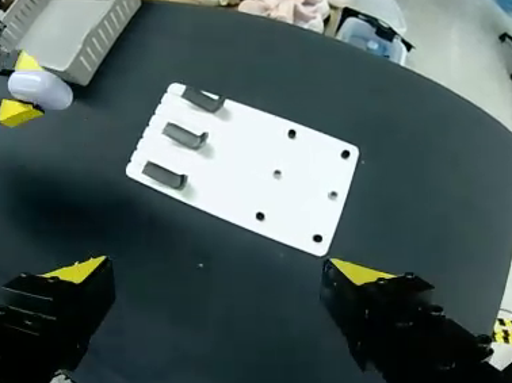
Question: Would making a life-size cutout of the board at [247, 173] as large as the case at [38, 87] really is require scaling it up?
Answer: no

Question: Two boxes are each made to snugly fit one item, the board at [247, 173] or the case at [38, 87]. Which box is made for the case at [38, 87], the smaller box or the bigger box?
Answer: the smaller box

